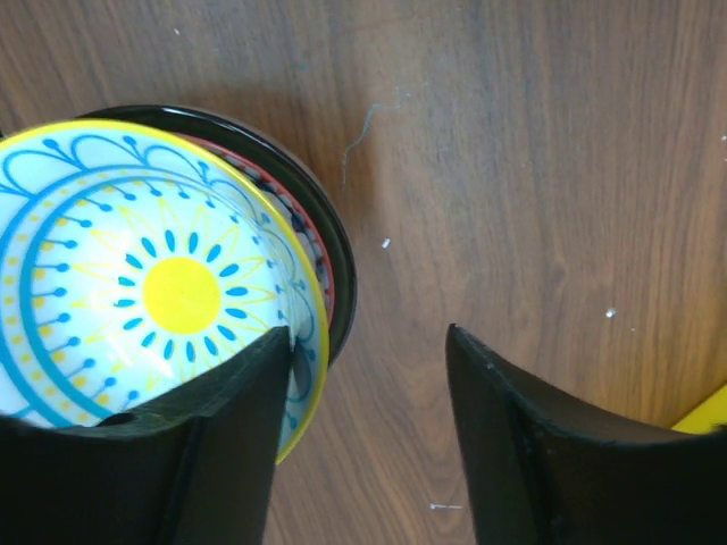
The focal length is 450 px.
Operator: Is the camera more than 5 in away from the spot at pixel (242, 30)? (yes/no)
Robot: Yes.
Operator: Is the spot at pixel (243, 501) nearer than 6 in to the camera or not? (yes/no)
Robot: Yes.
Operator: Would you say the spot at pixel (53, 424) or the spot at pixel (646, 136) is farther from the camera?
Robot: spot at pixel (646, 136)
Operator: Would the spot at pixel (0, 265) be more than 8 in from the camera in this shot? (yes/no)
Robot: No.
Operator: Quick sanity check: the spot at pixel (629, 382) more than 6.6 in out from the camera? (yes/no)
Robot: Yes.
